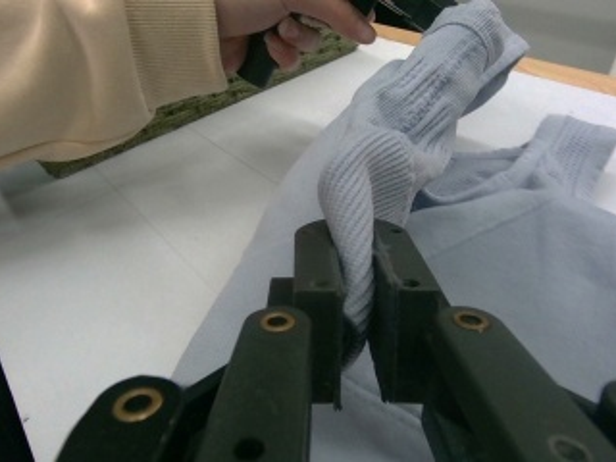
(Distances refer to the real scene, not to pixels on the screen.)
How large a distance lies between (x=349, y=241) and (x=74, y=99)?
0.238m

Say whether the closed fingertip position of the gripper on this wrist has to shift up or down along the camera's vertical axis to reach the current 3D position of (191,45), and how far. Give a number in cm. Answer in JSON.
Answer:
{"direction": "up", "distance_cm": 12.0}

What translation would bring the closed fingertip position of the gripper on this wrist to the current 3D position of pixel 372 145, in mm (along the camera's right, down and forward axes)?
(9, -31, 6)

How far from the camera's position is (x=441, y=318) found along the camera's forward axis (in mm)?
72

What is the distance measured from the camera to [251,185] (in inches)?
12.66

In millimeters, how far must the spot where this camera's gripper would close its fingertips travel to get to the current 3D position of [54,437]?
172

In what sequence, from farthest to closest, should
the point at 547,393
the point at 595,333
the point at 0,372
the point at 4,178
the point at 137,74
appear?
the point at 4,178
the point at 0,372
the point at 137,74
the point at 595,333
the point at 547,393

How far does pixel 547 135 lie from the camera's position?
0.292 metres

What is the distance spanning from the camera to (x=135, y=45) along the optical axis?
0.818ft

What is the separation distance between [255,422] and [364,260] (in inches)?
1.96

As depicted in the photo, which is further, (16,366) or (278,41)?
(278,41)

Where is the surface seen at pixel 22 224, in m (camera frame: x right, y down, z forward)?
(-0.212, -0.005, 0.308)

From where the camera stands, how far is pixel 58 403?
0.202 meters

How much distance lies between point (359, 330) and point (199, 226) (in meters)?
0.220

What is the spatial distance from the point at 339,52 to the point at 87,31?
0.320 metres

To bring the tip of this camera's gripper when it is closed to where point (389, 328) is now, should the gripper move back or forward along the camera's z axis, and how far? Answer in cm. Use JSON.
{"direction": "back", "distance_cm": 3.2}

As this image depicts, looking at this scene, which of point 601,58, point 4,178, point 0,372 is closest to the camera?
point 0,372

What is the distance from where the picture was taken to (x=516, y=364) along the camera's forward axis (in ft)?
0.198

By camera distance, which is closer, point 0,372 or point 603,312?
point 603,312

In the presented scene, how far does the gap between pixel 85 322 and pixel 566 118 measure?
34.4 cm

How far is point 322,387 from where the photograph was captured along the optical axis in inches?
3.09

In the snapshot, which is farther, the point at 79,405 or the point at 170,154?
the point at 170,154

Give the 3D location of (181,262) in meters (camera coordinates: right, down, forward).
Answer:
(-0.080, 0.020, 0.266)

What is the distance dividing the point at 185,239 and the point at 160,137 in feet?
0.492

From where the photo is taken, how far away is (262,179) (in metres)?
0.326

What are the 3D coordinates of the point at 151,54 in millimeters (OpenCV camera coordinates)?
(-96, -108, 254)

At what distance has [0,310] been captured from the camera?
0.815ft
